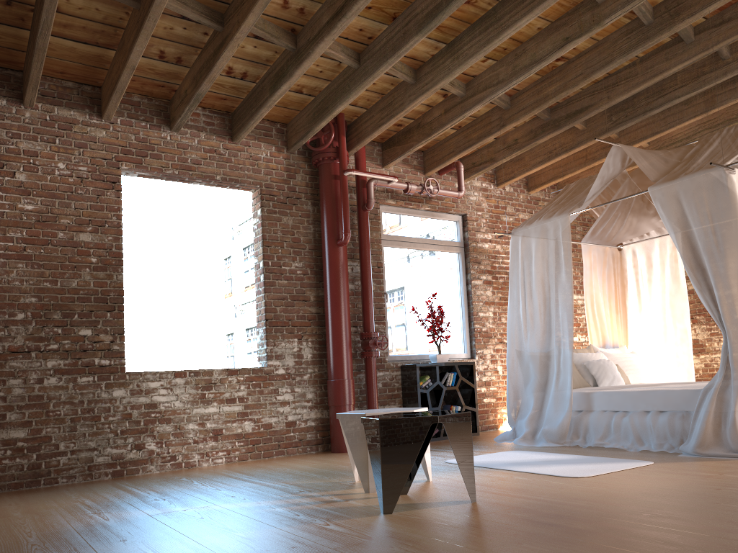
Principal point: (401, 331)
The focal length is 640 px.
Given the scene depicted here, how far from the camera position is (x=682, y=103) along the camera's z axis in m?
6.73

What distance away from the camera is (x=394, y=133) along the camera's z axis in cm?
699

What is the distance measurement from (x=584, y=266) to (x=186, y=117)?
4.38m

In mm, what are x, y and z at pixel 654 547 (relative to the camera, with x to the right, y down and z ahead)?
(951, 809, 2378)

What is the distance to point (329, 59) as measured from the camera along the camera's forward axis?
213 inches

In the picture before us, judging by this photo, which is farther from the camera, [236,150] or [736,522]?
[236,150]

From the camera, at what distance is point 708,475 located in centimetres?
383

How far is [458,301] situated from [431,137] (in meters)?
2.09

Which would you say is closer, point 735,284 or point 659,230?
point 735,284

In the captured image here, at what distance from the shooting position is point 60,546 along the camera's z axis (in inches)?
116

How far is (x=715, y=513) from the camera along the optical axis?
285 centimetres

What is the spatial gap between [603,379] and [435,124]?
307 centimetres

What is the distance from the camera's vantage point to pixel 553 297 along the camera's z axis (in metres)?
6.00

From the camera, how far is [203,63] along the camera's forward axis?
200 inches

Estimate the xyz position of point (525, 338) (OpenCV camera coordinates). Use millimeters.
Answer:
(1214, 71, 6170)

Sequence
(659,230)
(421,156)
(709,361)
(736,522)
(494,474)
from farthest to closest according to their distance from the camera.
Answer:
(709,361) > (421,156) > (659,230) > (494,474) > (736,522)

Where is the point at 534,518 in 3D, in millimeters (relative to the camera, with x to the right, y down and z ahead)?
(629, 874, 2973)

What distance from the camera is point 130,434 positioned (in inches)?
213

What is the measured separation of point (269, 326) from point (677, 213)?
3773mm

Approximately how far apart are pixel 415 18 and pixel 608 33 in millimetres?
1796

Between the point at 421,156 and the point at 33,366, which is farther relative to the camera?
the point at 421,156

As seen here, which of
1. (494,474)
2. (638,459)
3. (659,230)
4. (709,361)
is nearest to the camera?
(494,474)

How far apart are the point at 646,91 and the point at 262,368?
474cm
